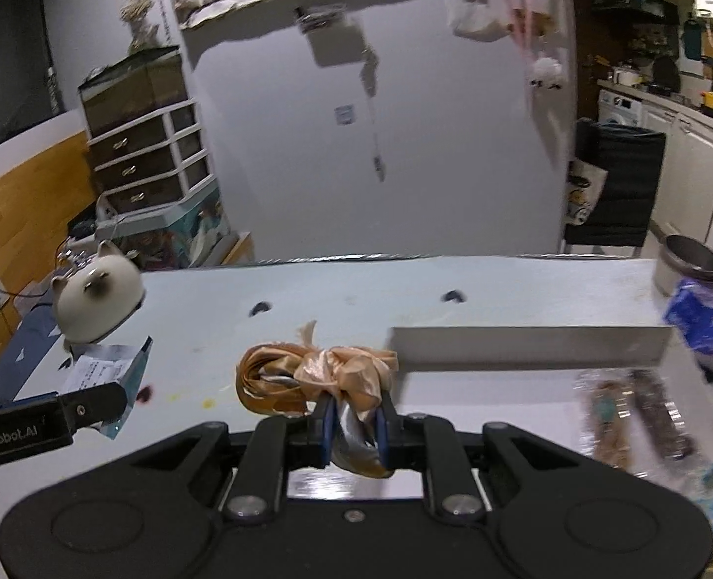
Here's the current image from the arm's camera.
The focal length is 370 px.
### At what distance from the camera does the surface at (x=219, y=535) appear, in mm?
48 mm.

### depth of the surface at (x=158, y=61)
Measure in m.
0.798 m.

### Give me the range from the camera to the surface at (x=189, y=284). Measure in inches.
22.7 in.

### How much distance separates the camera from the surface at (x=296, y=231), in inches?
48.7 in.

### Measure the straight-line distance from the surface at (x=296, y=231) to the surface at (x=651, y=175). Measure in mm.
1277 mm.

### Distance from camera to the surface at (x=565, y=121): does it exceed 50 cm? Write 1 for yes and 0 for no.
1

